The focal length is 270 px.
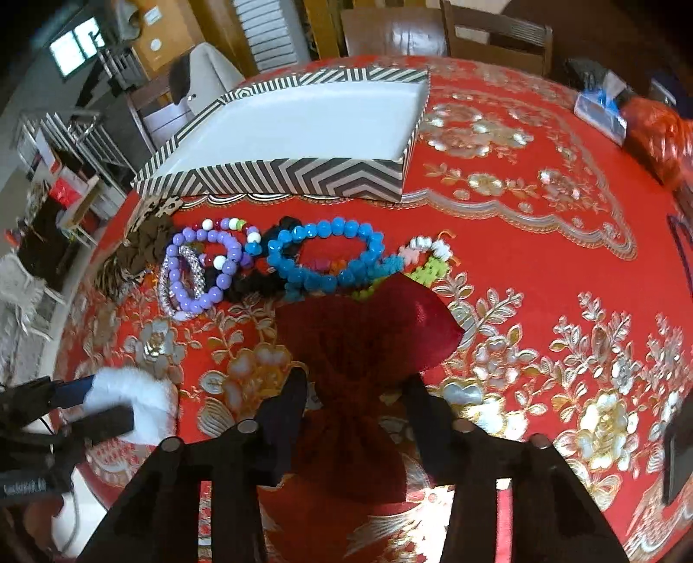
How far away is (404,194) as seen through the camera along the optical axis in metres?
0.177

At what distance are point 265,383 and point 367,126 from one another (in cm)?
24.6

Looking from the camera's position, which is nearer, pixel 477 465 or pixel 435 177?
pixel 477 465

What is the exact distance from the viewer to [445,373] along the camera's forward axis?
4.90 inches

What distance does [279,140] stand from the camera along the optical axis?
0.772 ft

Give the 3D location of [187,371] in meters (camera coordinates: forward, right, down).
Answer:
(0.147, -0.104, 0.041)

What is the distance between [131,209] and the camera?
0.261m

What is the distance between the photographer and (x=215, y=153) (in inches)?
10.03

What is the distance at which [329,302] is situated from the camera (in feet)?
0.405

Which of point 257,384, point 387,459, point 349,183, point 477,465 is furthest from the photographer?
point 349,183

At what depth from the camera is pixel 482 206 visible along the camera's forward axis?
16.3cm

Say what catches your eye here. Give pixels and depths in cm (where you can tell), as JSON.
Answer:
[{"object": "dark red bow", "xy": [364, 346], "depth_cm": 11.4}, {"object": "black scrunchie", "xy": [247, 281], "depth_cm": 15.3}, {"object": "blue bracelet", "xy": [325, 255]}, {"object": "red cloth", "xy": [541, 268], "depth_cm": 13.7}, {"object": "striped box", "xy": [277, 173], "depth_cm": 17.1}]

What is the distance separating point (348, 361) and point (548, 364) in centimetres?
11.0

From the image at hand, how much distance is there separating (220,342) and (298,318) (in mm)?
66

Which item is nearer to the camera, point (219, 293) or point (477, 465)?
point (477, 465)

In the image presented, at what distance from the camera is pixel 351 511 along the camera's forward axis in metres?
0.103

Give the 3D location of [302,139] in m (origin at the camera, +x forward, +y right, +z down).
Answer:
(0.228, -0.048, -0.170)

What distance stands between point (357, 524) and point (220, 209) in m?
0.249
